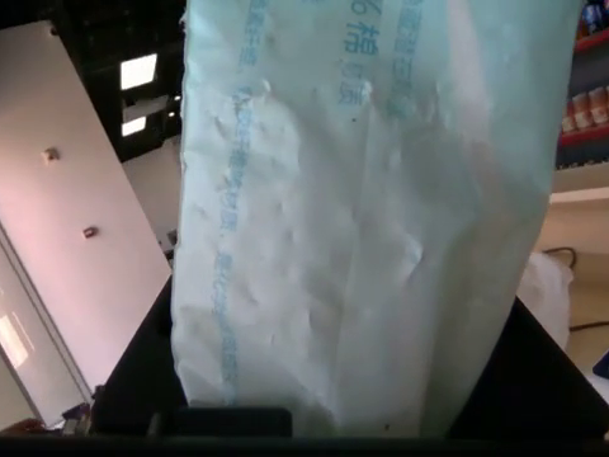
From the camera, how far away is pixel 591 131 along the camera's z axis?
7.009 feet

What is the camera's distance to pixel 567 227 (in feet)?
2.841

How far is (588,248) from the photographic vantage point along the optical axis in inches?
33.19

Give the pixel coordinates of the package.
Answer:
[362,191]

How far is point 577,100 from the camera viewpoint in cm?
215.4
